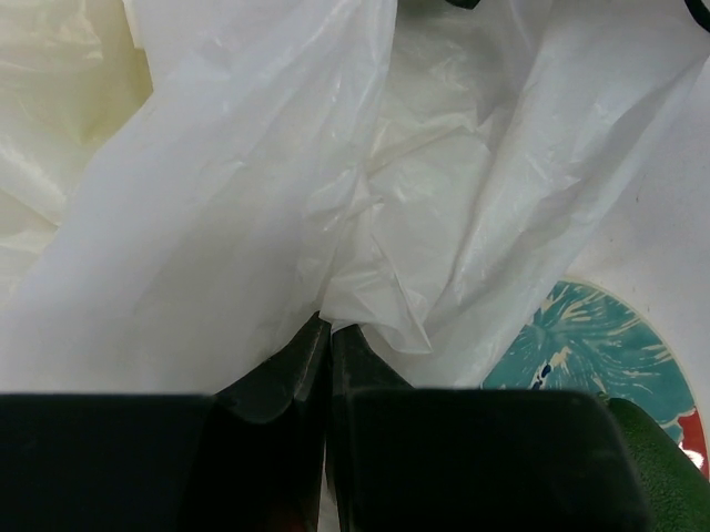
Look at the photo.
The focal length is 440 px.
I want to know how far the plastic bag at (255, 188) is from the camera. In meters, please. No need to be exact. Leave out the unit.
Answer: 0.19
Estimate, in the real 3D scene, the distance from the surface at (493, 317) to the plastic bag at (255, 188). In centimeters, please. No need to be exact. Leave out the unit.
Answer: 13
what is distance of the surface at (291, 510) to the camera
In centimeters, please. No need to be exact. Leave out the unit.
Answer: 6
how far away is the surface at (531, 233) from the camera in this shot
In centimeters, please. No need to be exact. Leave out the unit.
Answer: 23
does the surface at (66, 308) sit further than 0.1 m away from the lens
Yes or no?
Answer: Yes
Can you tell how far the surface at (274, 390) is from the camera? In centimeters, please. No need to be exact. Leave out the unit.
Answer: 8
